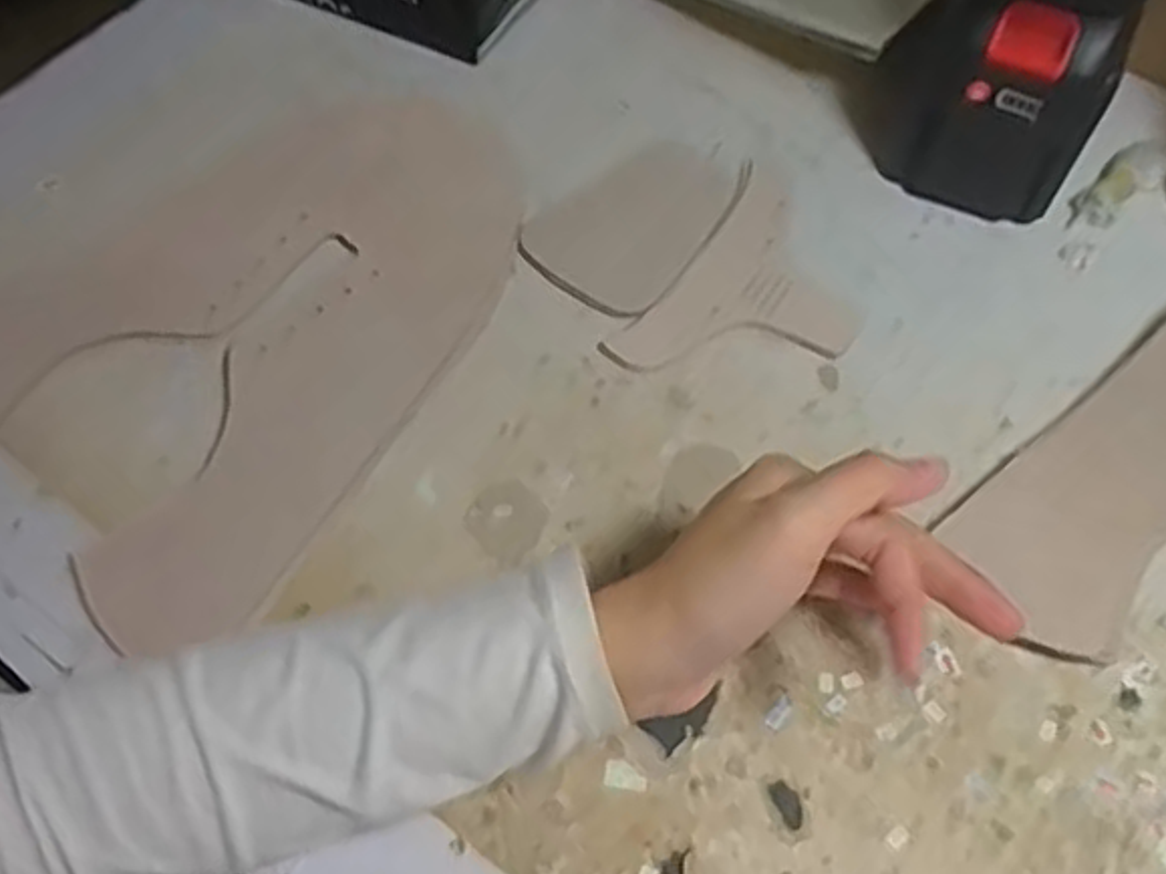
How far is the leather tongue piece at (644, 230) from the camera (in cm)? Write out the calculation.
Edges: (694, 148), (566, 294)
Physical span ≈ 8.8 cm
Span in pixels = √((694 − 566)² + (294 − 148)²) = 194 px
Focal length ≈ 1130 px
Distance from the camera = focal length × physical span / span in pixels = 1130 × 8.8 / 194 = 51.3 cm
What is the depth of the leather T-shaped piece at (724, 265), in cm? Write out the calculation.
Edges: (775, 178), (619, 366)
Physical span ≈ 10.6 cm
Span in pixels = √((775 − 619)² + (366 − 178)²) = 244 px
Distance from the camera = focal length × physical span / span in pixels = 1130 × 10.6 / 244 = 49.1 cm
